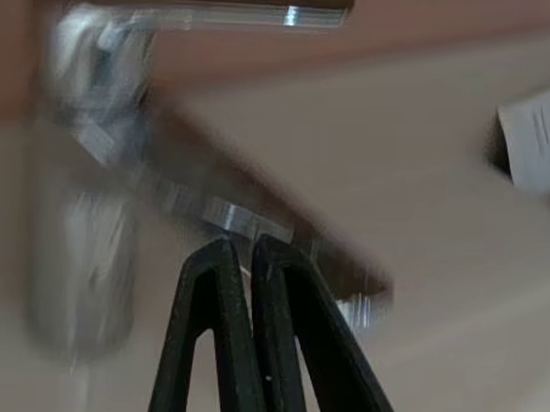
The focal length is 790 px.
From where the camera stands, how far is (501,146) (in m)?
0.54

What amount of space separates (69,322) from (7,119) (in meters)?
0.10

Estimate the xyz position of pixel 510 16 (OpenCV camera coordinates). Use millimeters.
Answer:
(150, -121, 554)

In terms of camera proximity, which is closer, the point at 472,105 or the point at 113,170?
the point at 113,170

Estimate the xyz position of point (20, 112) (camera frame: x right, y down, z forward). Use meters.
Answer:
(-0.121, -0.044, 0.366)

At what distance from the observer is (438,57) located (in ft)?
1.61

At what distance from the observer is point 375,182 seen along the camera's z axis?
50.8 centimetres

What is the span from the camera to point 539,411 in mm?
462

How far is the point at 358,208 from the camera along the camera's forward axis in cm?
48.7

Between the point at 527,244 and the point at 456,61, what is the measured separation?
0.12 m

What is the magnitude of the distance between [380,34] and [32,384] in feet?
0.95

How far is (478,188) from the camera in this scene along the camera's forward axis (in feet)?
1.72

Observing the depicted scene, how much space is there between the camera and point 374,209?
489 mm

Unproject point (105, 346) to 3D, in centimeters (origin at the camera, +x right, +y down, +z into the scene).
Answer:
(-8.0, 6.6, 36.0)

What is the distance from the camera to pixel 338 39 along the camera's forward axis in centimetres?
47.0

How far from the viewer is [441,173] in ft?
1.74

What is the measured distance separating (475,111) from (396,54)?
2.64 inches

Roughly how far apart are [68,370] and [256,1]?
0.18 m

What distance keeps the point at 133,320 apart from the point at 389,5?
0.24 meters

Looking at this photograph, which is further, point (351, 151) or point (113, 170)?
point (351, 151)
